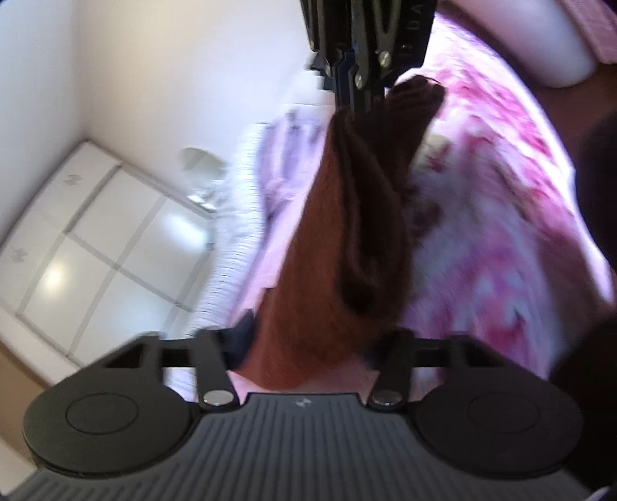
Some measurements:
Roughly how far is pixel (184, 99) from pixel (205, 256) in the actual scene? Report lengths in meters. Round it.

approx 1.2 m

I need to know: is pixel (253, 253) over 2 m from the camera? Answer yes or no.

No.

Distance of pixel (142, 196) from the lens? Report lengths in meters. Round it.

The camera is 2.2 m from pixel (142, 196).

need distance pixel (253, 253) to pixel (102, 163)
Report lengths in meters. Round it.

Straight line: 2.2 m.

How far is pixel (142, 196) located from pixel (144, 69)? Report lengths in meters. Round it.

Roughly 1.1 m.

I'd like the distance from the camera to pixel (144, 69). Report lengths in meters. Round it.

Depth: 1.4 m.

